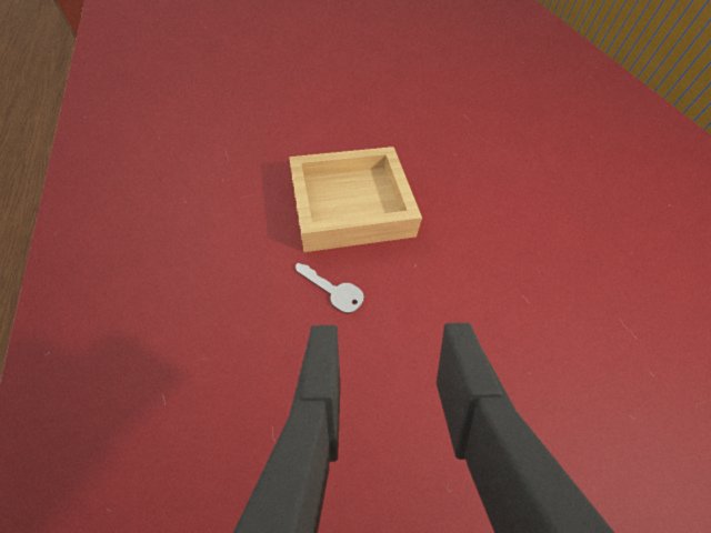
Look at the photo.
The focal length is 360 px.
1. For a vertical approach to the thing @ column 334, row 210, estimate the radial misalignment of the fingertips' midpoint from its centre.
6.1 inches
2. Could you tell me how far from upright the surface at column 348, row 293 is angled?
89 degrees
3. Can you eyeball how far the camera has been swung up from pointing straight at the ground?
33 degrees
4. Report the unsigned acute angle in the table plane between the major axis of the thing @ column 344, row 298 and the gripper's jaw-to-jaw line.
37 degrees
